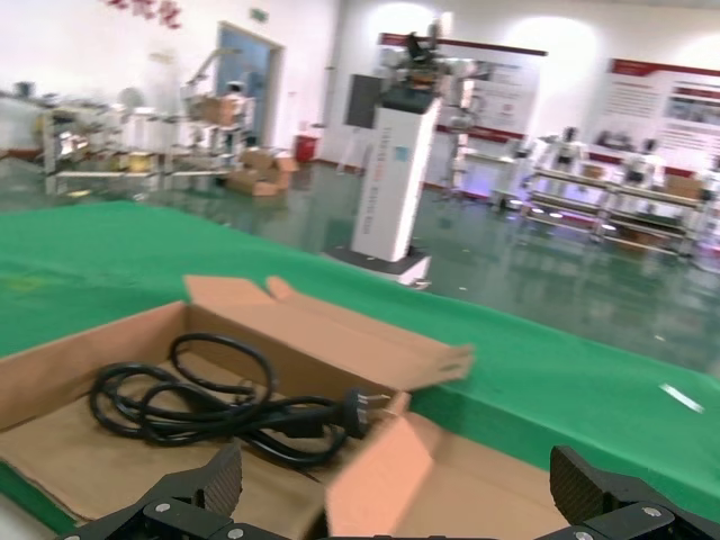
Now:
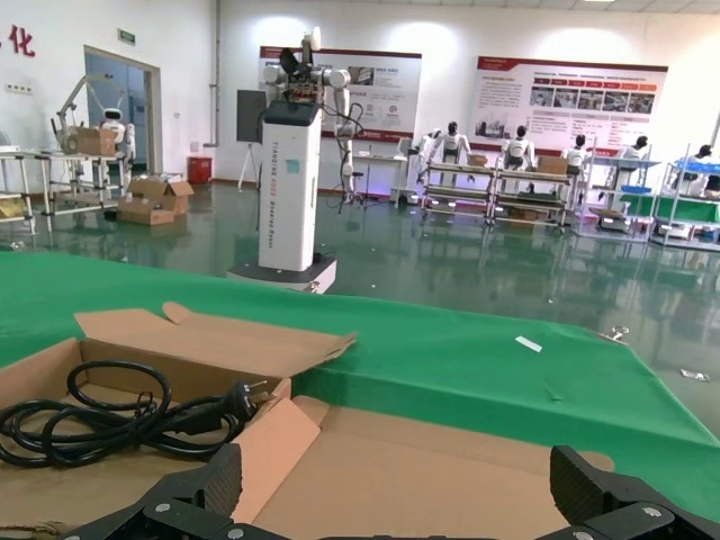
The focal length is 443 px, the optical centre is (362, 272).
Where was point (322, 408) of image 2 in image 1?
[434, 433]
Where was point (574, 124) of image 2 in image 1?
[714, 143]
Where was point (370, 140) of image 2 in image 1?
[478, 137]
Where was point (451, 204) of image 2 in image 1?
[555, 214]
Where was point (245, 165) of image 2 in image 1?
[349, 149]
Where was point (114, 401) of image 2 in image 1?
[213, 379]
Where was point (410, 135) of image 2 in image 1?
[520, 137]
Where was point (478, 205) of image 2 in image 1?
[585, 220]
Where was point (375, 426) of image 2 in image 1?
[495, 469]
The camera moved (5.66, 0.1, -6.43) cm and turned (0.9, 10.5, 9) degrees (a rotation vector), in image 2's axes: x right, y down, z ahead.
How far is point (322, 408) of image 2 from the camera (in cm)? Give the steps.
Match in image 1: (434, 433)
Lens distortion: small
Without the rotation = (434, 433) rotated by (-0.9, -10.5, -9) degrees = (377, 431)
Parallax in x = 377 - 322 = 55 px
Pixels from centre = 377 - 362 = 15 px
Depth = (focal length × move right - pixels from centre × move ahead) / parallax = (443 × 5.66 - 15 × (-6.43)) / 55 = (2507.38 - (-96.45)) / 55 = 2603.83 / 55 = 47.3 cm
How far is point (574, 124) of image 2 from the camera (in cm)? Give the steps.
Match in image 1: (714, 143)
Lens distortion: small
Without the rotation = (714, 143) rotated by (-0.9, -10.5, -9) degrees = (576, 123)
Parallax in x = 576 - 574 = 2 px, too small to triangulate
Estimated depth ≈ 608.7 cm
